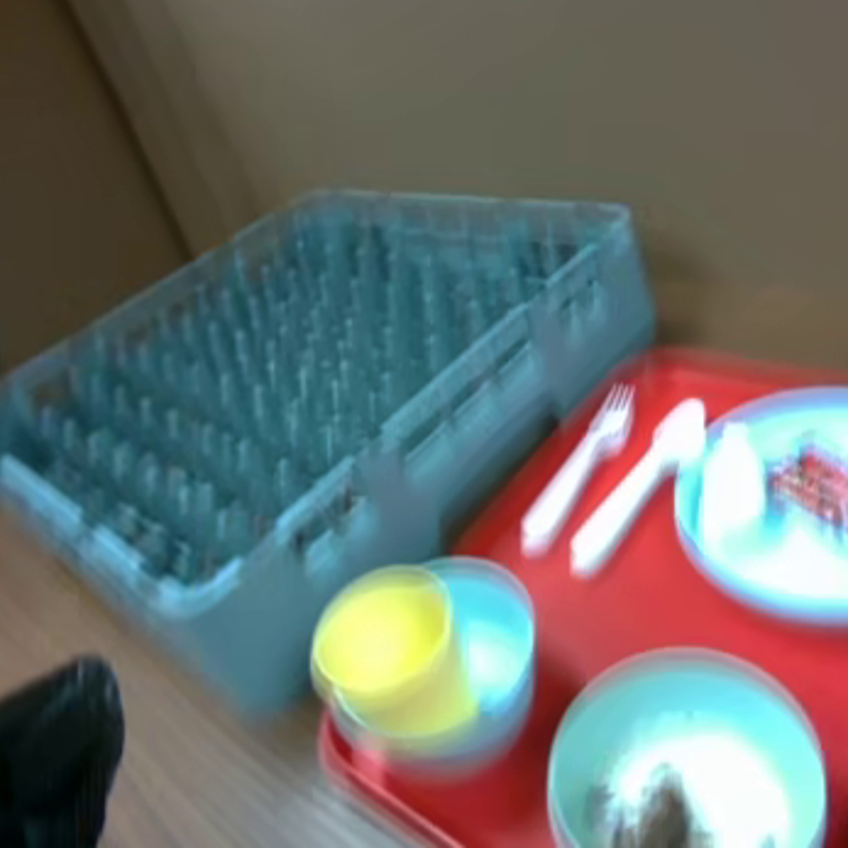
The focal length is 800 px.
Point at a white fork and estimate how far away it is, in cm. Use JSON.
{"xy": [602, 441], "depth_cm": 60.3}
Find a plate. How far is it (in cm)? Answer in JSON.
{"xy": [810, 570], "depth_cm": 46.4}
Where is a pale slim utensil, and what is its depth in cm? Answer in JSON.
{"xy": [685, 428], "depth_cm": 58.2}
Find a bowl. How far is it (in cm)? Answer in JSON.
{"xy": [685, 712], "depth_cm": 39.6}
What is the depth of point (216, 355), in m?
0.834
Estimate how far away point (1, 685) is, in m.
0.586
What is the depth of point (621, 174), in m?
0.744
